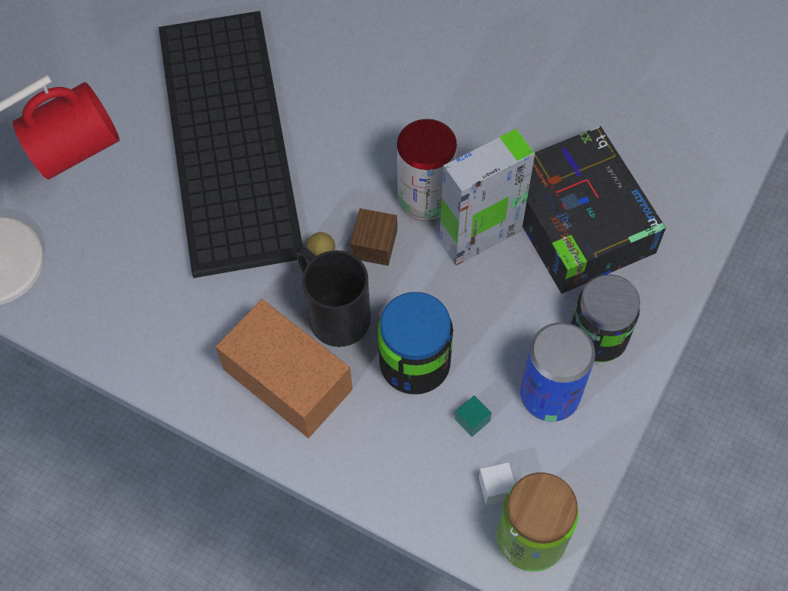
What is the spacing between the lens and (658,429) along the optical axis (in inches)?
84.76

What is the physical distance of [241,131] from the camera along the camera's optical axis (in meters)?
1.489

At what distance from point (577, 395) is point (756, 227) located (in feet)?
3.868

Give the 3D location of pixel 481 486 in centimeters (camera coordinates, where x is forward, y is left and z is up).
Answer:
(130.5, -9.2, -20.2)

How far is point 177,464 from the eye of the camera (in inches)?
83.99

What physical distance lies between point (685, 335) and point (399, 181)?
1.196 feet

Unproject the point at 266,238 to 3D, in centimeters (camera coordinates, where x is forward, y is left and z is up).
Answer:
(142.4, 14.7, 6.5)

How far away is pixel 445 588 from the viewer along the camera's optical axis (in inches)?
80.14

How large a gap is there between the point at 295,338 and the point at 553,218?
0.319 metres

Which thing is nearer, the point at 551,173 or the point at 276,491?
the point at 551,173

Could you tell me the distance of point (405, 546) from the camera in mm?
1280

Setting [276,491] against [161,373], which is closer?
[161,373]

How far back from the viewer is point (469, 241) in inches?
54.49

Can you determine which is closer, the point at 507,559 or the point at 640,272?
the point at 507,559

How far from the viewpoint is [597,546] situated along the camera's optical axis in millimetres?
2063

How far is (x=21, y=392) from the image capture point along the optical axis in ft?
7.199

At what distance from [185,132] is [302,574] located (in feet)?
2.861
